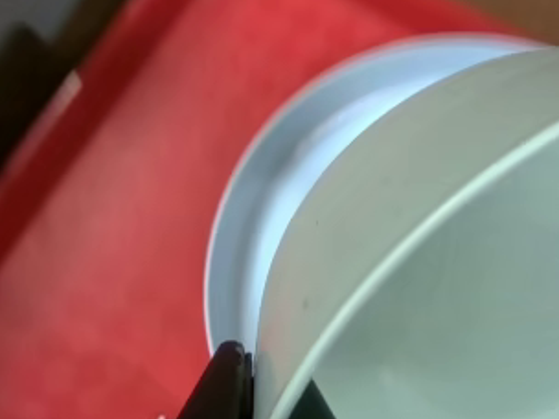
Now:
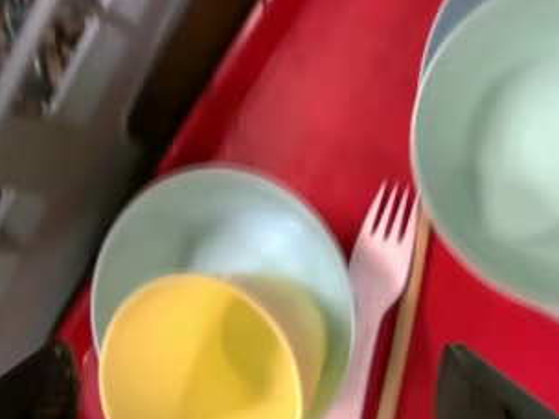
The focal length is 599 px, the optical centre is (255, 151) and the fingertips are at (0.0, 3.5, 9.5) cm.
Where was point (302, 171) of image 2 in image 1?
[38, 393]
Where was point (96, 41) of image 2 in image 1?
out of view
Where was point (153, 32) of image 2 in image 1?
out of view
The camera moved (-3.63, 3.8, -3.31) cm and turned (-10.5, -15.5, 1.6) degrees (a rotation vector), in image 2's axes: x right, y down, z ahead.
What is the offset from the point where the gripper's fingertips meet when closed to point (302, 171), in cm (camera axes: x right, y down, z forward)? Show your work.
Same point in image 1: (38, 393)
Lens distortion: small
Without the rotation = (38, 393) rotated by (10.5, 15.5, -1.6) degrees = (220, 266)
Shift in y = 266 - 171 = 95 px
Pixels from centre = 266 - 151 = 115 px
Depth = (focal length · move down - pixels from centre · move ahead) / shift = (599 · 3.8 - 115 · (-3.31)) / 95 = (2276.2 - (-380.65)) / 95 = 2656.85 / 95 = 28.0 cm
Right of the camera = (x - centre x) · depth / focal length = (302 - 255) · 28.0 / 599 = 2.2 cm
Down from the camera = (y - centre y) · depth / focal length = (171 - 151) · 28.0 / 599 = 0.9 cm
From the fingertips = (right, down, depth) - fingertips = (2.2, 0.9, 28.0) - (0.0, 3.5, 9.5) = (2.2, -2.6, 18.5) cm
Between the fingers? no
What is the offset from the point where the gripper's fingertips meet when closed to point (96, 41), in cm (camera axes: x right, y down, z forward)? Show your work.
Same point in image 1: out of view, so can't triangulate
Depth by eye ≈ 25.6 cm
Right of the camera = (x - centre x) · depth / focal length = (96 - 255) · 25.6 / 599 = -6.8 cm
Down from the camera = (y - centre y) · depth / focal length = (41 - 151) · 25.6 / 599 = -4.7 cm
From the fingertips = (right, down, depth) - fingertips = (-6.8, -4.7, 25.6) - (0.0, 3.5, 9.5) = (-6.8, -8.2, 16.1) cm
Between the fingers? no
